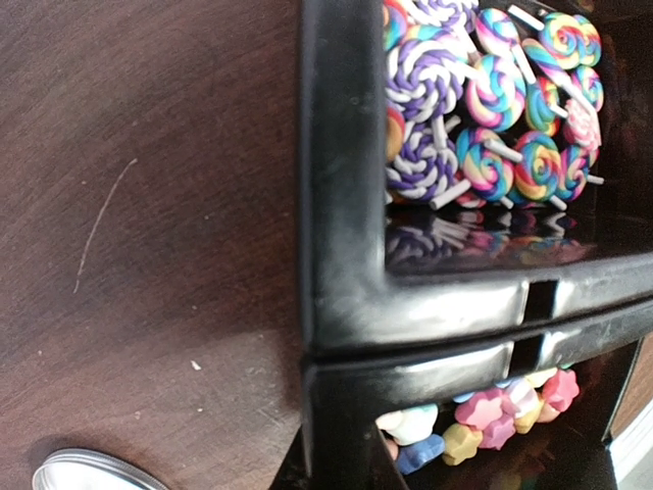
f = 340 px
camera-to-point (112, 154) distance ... 9.5 centimetres
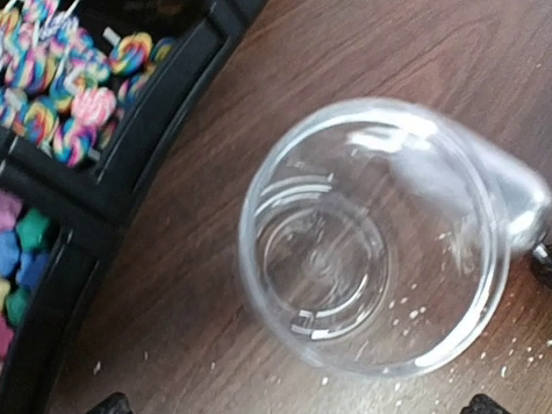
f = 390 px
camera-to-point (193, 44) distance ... 17.4 centimetres
